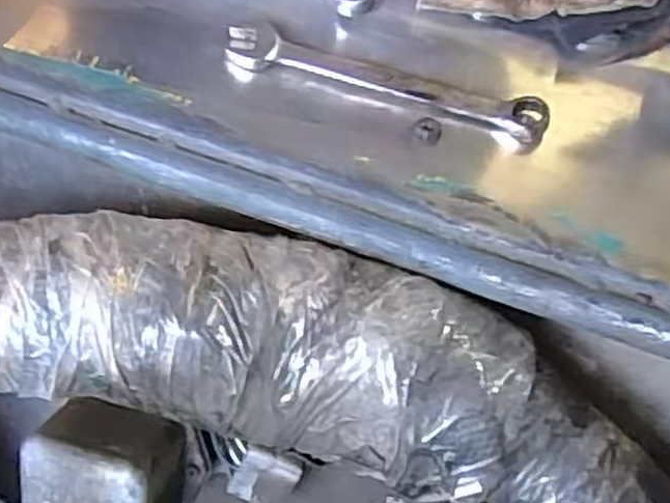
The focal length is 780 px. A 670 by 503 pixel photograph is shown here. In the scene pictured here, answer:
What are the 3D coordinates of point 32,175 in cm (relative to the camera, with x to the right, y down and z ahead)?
(-15.2, -3.8, 37.9)

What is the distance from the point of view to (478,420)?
0.296 meters

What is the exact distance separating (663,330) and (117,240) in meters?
0.214

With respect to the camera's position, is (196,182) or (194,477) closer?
(196,182)

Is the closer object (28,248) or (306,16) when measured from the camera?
(28,248)

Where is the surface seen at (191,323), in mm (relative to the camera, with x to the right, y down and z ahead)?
(-55, 27, 289)

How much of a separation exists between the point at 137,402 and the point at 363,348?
95mm

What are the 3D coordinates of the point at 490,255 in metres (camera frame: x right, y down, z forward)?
(0.061, 0.002, 0.313)

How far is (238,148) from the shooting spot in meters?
0.332

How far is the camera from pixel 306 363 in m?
0.296

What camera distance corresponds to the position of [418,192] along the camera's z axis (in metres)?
0.323

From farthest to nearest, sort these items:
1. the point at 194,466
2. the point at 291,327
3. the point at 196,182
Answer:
the point at 194,466 → the point at 196,182 → the point at 291,327

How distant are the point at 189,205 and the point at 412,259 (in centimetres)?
11.7

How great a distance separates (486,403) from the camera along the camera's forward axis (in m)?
0.296

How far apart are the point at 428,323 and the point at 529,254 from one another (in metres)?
0.052

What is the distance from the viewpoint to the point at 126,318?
0.289m

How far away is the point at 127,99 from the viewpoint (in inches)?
13.24

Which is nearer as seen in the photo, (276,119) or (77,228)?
(77,228)

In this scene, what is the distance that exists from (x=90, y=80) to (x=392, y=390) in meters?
0.189

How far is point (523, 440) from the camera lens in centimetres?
30.2

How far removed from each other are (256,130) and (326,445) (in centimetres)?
13.7

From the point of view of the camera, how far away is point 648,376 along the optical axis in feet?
1.138

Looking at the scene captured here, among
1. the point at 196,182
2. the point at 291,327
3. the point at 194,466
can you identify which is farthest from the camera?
the point at 194,466
